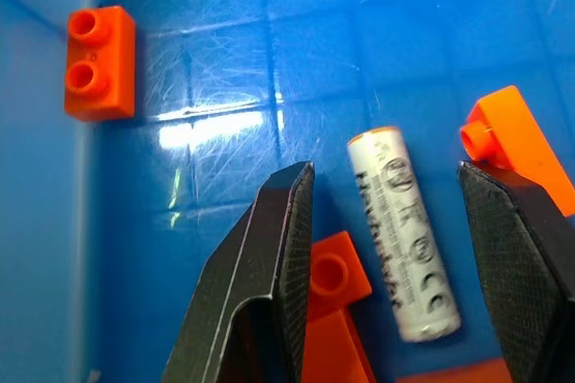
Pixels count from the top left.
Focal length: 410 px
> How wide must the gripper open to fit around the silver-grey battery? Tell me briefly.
Roughly 1.4 cm.
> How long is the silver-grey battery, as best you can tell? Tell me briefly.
Best guess, 5.1 cm.
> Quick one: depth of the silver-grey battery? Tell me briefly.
Looks like 9.8 cm.
